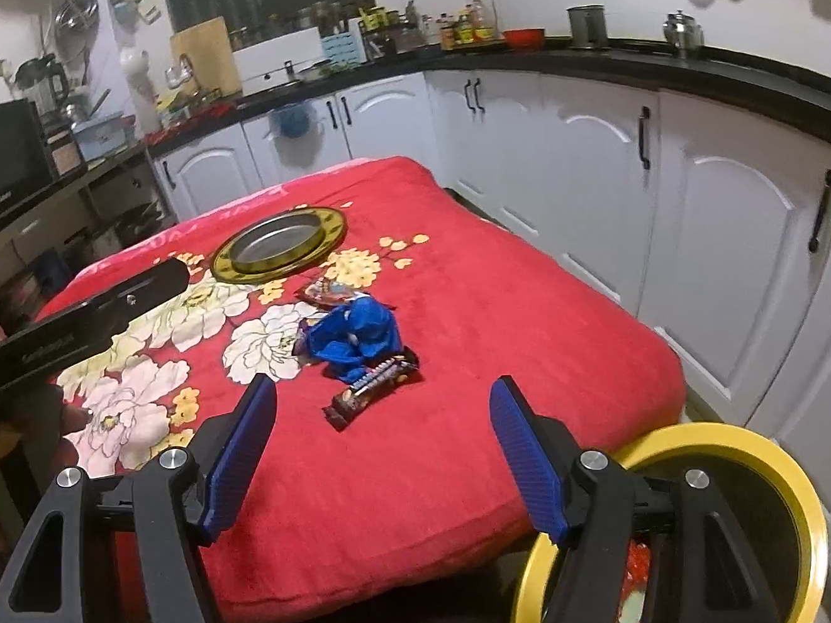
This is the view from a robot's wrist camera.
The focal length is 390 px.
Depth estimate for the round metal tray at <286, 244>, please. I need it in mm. 521
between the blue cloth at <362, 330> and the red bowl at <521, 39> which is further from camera red bowl
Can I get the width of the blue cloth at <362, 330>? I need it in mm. 64
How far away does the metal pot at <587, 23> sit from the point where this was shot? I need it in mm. 875
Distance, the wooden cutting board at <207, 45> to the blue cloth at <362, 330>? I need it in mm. 2097
